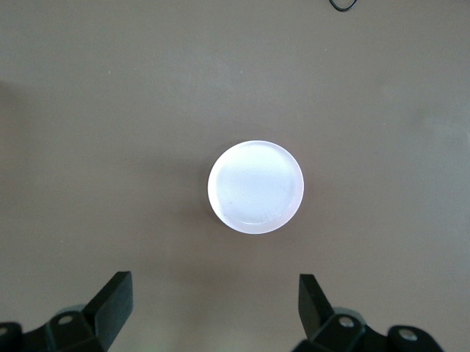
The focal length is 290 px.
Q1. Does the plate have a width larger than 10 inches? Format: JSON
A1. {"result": false}

